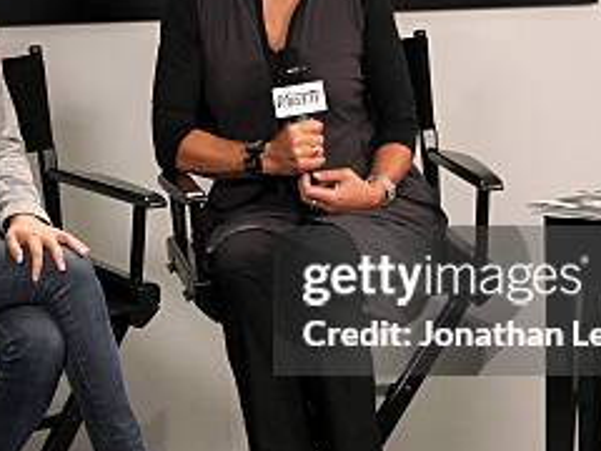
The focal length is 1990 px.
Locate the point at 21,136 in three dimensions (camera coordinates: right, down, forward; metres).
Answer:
(-0.55, -0.17, 3.87)

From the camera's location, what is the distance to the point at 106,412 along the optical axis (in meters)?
3.49

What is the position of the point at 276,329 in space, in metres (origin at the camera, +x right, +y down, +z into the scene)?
(-0.04, 0.18, 3.55)

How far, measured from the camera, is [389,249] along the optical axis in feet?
12.2

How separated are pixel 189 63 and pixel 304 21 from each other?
0.78 feet

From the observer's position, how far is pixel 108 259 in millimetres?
4313

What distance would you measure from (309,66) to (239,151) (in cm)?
22

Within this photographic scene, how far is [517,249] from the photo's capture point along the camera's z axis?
452cm

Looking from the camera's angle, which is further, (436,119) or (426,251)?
(436,119)

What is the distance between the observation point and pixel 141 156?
427 centimetres

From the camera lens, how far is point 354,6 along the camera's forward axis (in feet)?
12.7

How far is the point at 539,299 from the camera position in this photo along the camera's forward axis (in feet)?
14.5

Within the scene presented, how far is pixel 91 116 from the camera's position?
422 centimetres

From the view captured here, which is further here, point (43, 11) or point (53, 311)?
point (43, 11)

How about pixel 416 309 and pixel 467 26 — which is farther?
pixel 467 26

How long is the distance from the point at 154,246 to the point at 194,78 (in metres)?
0.62

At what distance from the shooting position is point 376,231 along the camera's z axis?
147 inches

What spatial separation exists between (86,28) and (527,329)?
1342mm

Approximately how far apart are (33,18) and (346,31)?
0.69 metres

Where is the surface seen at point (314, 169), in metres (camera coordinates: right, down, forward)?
(0.03, -0.10, 3.70)

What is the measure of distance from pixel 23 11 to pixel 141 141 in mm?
390
